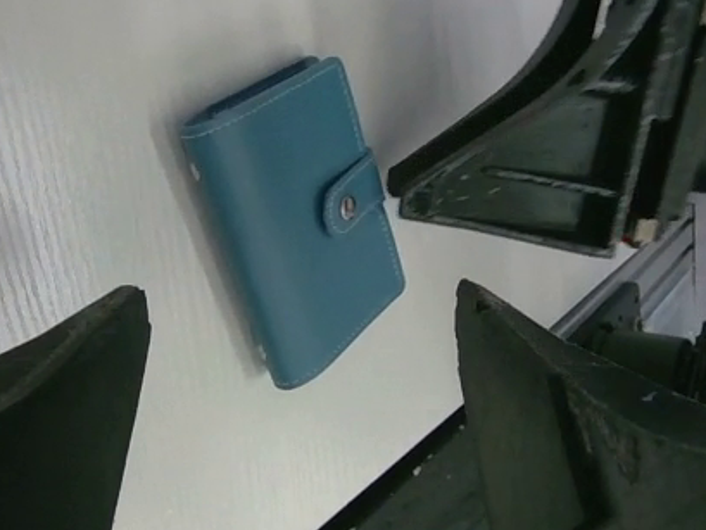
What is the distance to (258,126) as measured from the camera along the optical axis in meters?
0.221

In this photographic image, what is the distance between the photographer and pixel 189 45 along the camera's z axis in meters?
0.218

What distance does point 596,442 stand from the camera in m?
0.082

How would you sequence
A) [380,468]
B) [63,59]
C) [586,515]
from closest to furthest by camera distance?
[586,515]
[63,59]
[380,468]

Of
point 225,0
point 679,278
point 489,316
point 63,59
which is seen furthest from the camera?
point 679,278

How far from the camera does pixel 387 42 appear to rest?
0.304m

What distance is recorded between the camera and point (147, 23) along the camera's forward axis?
20.4 cm

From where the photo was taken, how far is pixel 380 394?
32.6 cm

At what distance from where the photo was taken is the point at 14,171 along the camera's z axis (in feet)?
0.579

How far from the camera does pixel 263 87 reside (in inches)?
9.38

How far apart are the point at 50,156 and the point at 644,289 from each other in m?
0.573

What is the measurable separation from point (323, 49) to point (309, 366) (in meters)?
0.127

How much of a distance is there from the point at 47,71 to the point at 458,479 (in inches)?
12.03

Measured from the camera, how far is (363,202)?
264mm

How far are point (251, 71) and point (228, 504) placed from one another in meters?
0.161

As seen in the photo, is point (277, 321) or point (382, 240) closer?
point (277, 321)

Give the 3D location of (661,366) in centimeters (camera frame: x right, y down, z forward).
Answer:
(20.6, 6.7, 47.5)

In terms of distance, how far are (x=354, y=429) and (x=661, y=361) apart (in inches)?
10.44

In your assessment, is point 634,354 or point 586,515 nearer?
point 586,515

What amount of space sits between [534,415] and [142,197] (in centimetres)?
14.9

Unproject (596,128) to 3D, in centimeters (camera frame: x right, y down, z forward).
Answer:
(8.7, -4.9, 24.6)

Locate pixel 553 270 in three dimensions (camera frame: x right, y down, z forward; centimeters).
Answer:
(13.6, 0.3, 47.5)

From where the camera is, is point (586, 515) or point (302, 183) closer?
point (586, 515)
